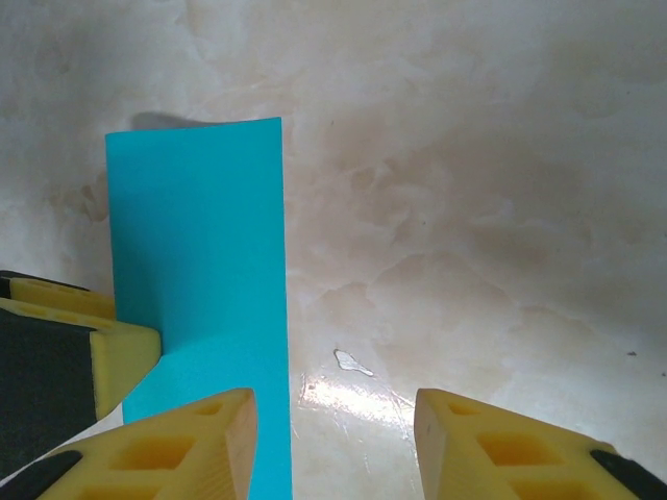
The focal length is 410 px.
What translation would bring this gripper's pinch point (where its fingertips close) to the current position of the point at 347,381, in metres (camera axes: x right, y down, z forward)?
(0.005, 0.013, 0.062)

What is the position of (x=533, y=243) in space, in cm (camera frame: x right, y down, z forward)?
(5.8, -0.3, 11.9)

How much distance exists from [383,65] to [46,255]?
24.0 centimetres

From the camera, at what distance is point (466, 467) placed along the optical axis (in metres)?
0.061

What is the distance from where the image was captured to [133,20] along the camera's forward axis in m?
0.195

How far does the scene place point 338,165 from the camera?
14.8 cm

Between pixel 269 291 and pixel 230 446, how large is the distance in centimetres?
9.8

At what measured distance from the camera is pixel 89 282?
0.769ft

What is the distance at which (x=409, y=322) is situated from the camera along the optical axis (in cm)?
14.1

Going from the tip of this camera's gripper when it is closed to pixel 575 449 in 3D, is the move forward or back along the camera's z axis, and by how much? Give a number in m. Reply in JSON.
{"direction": "back", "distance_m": 0.029}

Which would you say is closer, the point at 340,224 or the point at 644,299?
the point at 644,299

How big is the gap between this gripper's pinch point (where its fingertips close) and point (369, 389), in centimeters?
6.0

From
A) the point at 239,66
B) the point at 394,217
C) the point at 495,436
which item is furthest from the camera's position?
the point at 239,66

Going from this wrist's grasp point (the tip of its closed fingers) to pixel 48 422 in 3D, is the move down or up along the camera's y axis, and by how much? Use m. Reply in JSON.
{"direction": "down", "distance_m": 0.024}

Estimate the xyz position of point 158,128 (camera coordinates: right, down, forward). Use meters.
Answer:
(-0.083, -0.060, 0.193)

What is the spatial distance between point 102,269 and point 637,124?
0.244 metres

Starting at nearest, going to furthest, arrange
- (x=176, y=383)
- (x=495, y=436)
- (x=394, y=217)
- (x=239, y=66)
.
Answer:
(x=495, y=436)
(x=394, y=217)
(x=239, y=66)
(x=176, y=383)

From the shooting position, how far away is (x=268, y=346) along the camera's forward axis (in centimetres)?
17.1

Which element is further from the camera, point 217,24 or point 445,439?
point 217,24

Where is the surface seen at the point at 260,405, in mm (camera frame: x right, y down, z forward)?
(-32, 65, 175)

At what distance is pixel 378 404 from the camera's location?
14.9 cm

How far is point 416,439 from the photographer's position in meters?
0.093

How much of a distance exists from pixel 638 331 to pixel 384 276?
74 millimetres

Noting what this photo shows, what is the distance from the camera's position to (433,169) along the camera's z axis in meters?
0.132

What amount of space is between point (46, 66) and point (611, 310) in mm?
300

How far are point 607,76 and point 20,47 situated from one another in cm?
30.8

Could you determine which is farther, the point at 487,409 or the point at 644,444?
the point at 644,444
